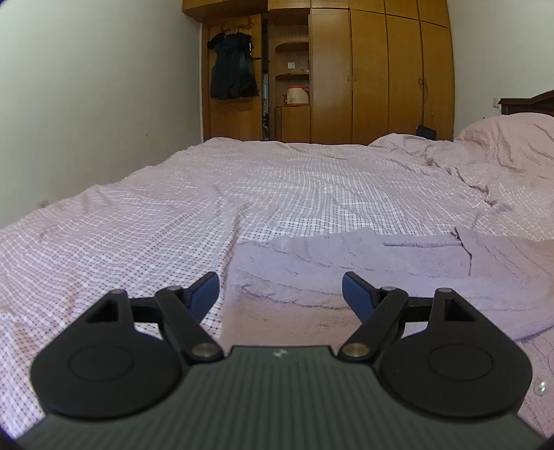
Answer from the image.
<question>Tell me how far into the scene the spot at pixel (379, 150) sits, measured from the camera. Tell me briefly.</question>
<answer>Around 115 cm.</answer>
<question>Point to the dark coat, then give the depth in cm.</question>
<answer>(232, 65), 287 cm</answer>
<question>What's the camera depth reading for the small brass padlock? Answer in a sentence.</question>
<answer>The camera can't see the small brass padlock from here.</answer>
<question>how far away is the bed at (277, 193) from the camera in this shot
Tell me briefly.</question>
<answer>About 52 cm from the camera.</answer>
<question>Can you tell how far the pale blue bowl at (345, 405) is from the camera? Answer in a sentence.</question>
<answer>I can't answer that: there isn't a pale blue bowl in the photo.</answer>
